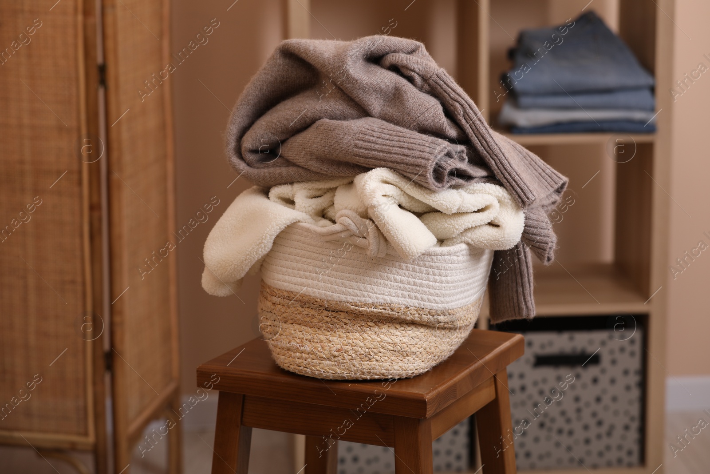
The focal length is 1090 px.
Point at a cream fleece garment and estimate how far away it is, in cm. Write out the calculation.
Location: (358, 221)
Edges: (208, 236), (518, 207)
Size in the image = √((518 - 208)² + (236 - 207)²) = 311 px
True size ≈ 36.6 cm
Depth = focal length × true size / size in the image = 1090 × 36.6 / 311 = 128.3 cm
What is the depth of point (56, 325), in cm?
201.6
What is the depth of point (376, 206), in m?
1.214
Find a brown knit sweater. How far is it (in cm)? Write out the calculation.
Location: (388, 132)
Edges: (258, 72), (550, 226)
Size in the image = √((550 - 258)² + (226 - 72)²) = 330 px
True size ≈ 39.7 cm
Depth = focal length × true size / size in the image = 1090 × 39.7 / 330 = 131.1 cm
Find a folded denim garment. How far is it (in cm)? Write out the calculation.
Location: (566, 116)
Edges: (498, 117), (652, 114)
Size in the image = √((652 - 498)² + (117 - 114)²) = 154 px
True size ≈ 30.9 cm
Depth = focal length × true size / size in the image = 1090 × 30.9 / 154 = 218.7 cm
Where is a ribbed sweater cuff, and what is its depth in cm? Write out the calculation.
Location: (511, 285)
Edges: (509, 319), (518, 242)
Size in the image = √((518 - 509)² + (319 - 242)²) = 78 px
True size ≈ 10.2 cm
Depth = focal length × true size / size in the image = 1090 × 10.2 / 78 = 142.5 cm
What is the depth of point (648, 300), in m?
2.230
